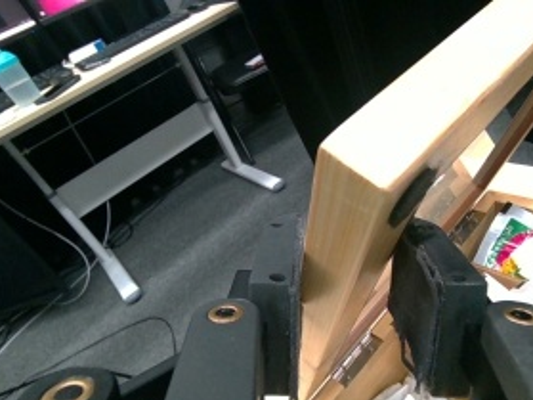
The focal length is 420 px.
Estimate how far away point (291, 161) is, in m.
1.95
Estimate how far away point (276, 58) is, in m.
1.40
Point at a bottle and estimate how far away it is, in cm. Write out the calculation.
Pixel: (6, 77)
Edges: (0, 88), (23, 67)
Span in pixels = sqrt((23 - 0)**2 + (88 - 67)**2) = 31 px
Physical span ~ 8.7 cm
Depth = focal length * physical span / span in pixels = 420 * 8.7 / 31 = 117.9 cm
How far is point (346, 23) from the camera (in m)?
1.25
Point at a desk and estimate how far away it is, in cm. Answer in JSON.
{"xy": [98, 81], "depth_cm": 121.8}
